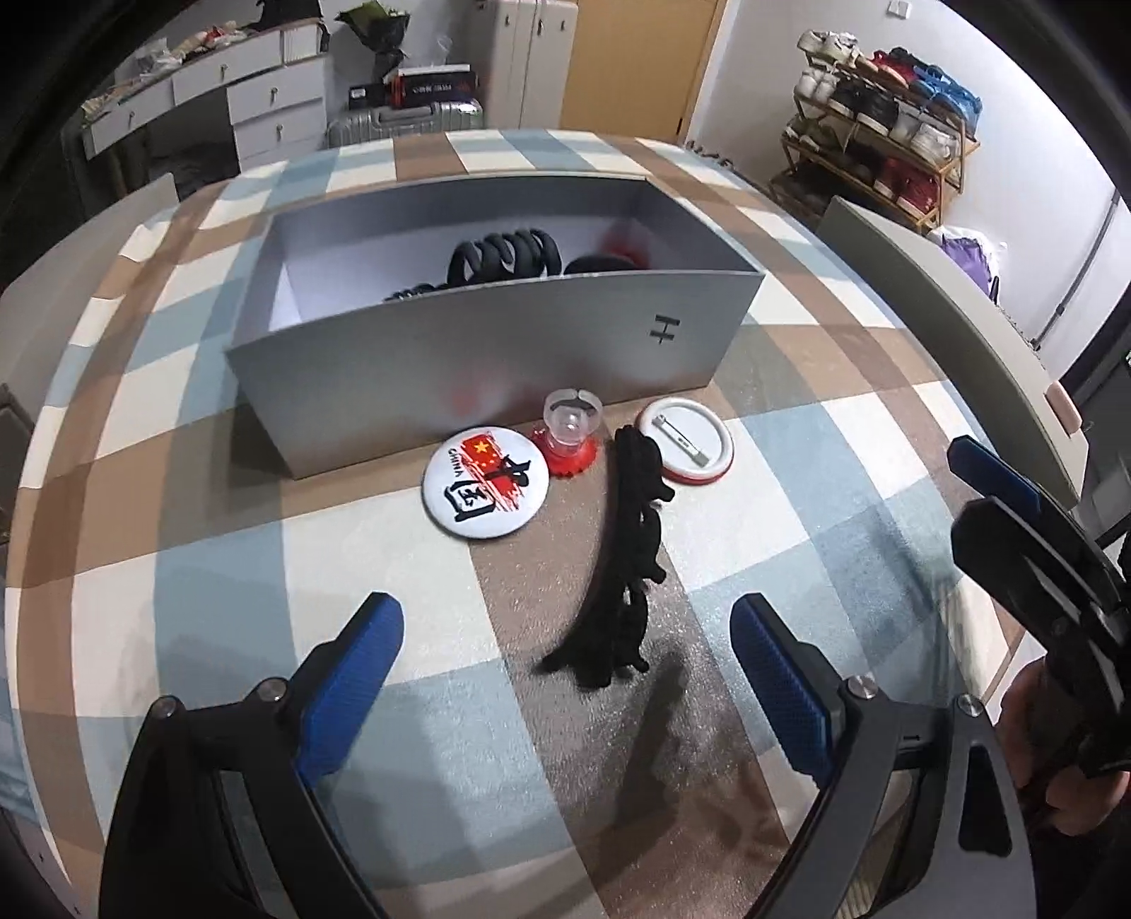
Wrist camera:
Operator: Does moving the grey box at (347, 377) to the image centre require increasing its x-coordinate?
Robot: yes
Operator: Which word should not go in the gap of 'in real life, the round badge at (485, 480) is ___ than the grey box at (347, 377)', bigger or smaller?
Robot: bigger
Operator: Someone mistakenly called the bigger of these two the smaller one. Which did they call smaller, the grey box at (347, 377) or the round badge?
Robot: the grey box
